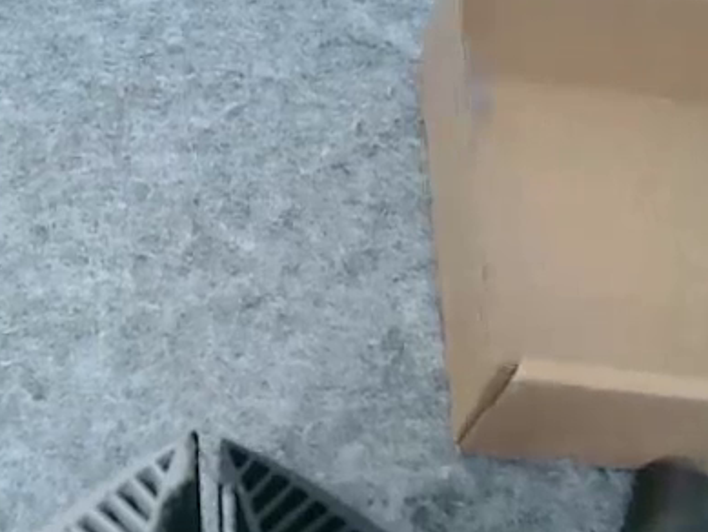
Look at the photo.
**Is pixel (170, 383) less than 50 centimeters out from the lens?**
yes

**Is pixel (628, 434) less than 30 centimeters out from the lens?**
yes

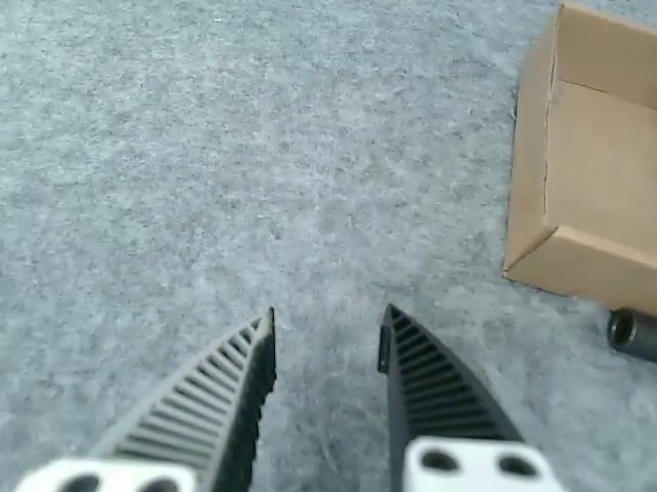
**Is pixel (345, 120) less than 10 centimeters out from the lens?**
no

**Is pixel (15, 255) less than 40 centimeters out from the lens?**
yes

